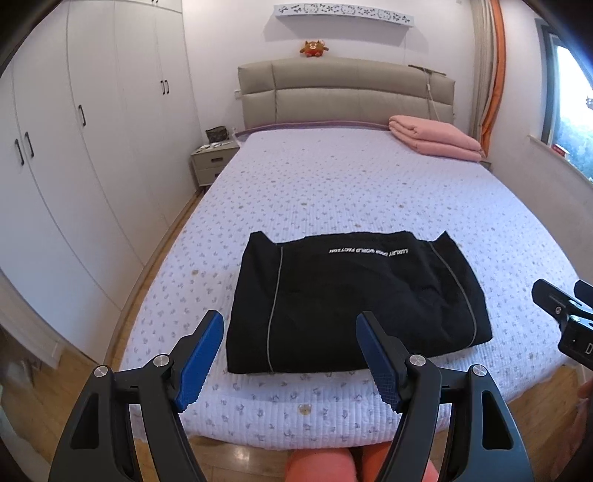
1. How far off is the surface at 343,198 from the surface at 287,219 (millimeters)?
Approximately 243 mm.
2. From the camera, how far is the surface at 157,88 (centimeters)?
About 115.5 cm from the camera.
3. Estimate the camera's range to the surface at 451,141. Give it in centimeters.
The depth is 118.0 cm.
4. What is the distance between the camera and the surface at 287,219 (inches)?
About 30.0 in from the camera.
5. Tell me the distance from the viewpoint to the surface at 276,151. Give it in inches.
Looks like 50.2 in.
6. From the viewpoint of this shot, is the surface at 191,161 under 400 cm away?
yep
